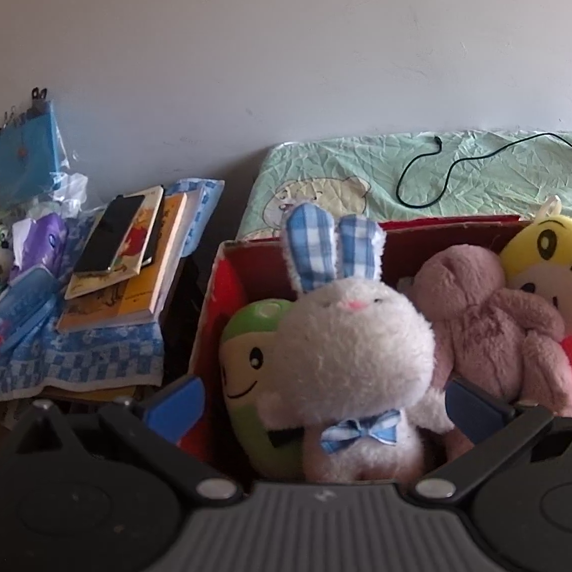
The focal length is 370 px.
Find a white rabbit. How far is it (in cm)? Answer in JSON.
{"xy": [350, 357], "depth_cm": 14.8}
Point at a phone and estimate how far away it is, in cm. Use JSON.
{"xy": [108, 235], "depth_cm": 49.5}
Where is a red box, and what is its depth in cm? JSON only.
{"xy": [250, 271], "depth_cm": 30.0}
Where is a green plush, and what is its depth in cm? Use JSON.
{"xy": [247, 337], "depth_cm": 23.4}
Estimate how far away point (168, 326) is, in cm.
45.0
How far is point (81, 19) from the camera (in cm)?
42.1
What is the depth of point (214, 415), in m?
0.229
